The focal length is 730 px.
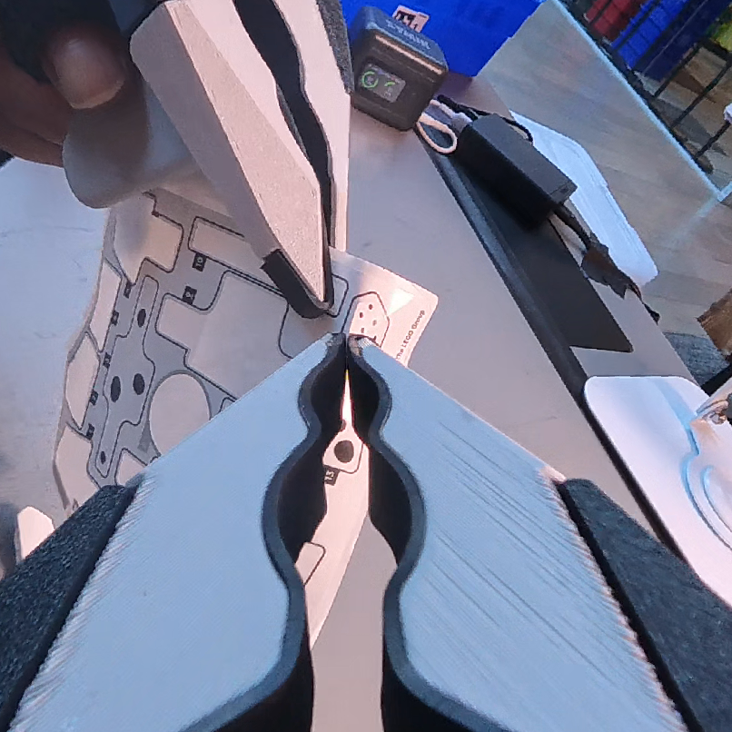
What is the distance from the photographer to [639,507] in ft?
1.44

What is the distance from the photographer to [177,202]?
0.18 m

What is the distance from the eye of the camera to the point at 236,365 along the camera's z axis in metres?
0.17

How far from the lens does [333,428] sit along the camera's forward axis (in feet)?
0.43

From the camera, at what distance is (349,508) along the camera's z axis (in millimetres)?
154

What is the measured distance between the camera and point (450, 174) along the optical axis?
0.60m

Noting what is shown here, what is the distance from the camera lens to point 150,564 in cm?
8.2

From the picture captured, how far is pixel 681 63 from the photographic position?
4.68 m
